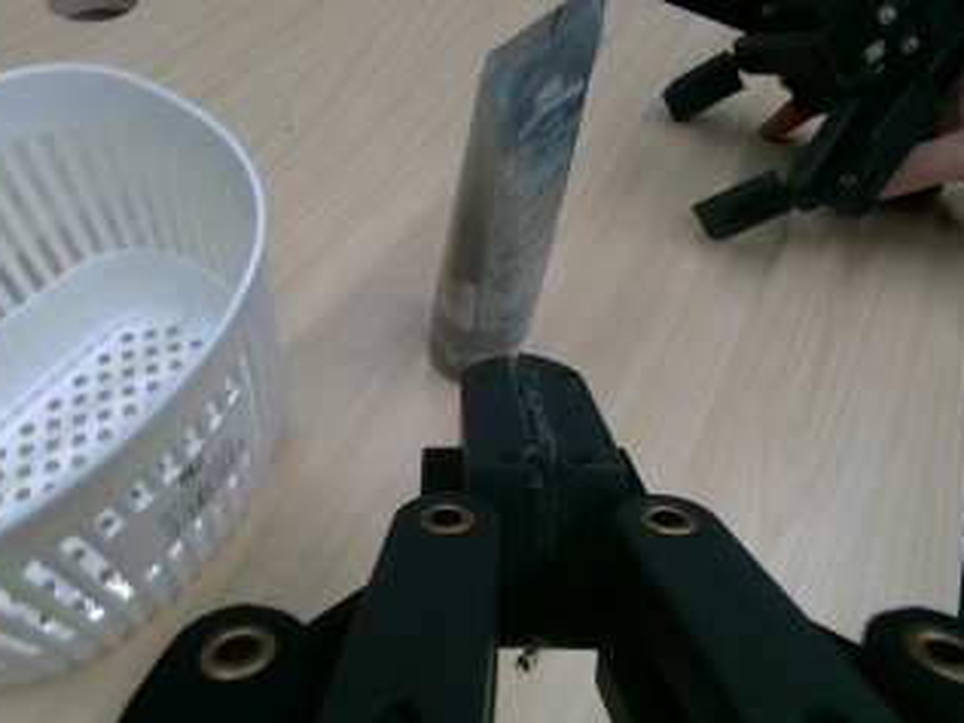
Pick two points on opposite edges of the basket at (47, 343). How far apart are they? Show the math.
Actual size ≈ 17.1 cm
Opposite edges: (45, 68), (45, 675)
Size in the image = 675 - 68 = 607 px
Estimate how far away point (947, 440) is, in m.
0.281
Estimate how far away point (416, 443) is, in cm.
25.2
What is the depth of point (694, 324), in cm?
30.3
